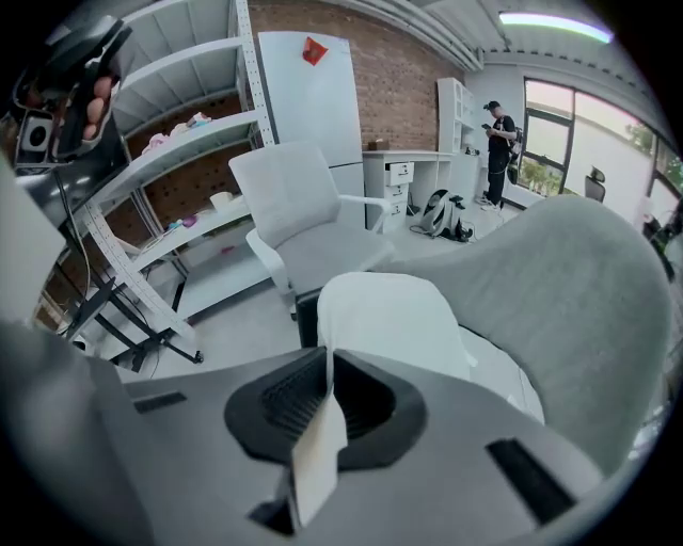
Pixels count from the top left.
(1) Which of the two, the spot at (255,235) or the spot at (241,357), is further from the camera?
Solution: The spot at (241,357).
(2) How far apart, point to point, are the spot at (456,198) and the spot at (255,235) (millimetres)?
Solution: 1471 millimeters.
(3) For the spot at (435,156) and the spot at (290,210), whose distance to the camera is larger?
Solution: The spot at (435,156).
